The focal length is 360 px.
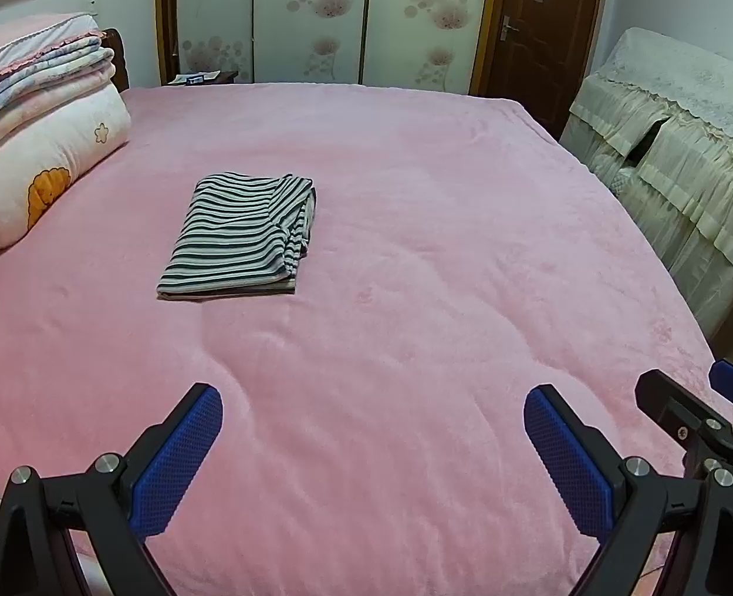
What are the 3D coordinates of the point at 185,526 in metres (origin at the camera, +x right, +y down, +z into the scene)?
(-0.214, 0.272, 0.326)

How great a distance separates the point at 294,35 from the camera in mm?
1774

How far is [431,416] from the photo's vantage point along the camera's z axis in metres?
0.45

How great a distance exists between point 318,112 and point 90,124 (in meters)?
0.80

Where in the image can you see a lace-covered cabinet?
(723, 162)

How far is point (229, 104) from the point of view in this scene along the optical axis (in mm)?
1250

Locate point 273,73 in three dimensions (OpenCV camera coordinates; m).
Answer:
(-0.610, -1.445, 1.964)

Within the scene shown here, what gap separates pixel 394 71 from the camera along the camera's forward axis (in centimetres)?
194.0

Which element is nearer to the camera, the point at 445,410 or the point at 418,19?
the point at 445,410

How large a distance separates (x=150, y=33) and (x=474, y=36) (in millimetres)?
2079

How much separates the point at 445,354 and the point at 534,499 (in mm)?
247

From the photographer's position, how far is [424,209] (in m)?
0.77

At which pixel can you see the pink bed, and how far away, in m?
[430, 268], 0.639 m

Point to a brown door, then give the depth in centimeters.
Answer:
(547, 16), 192.4 centimeters

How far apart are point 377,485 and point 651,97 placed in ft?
6.04

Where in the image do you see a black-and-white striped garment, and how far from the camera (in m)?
[241, 236], 0.628 m

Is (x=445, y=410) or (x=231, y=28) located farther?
(x=231, y=28)

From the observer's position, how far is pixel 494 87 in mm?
2472

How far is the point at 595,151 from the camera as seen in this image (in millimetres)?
1413

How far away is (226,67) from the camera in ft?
6.30
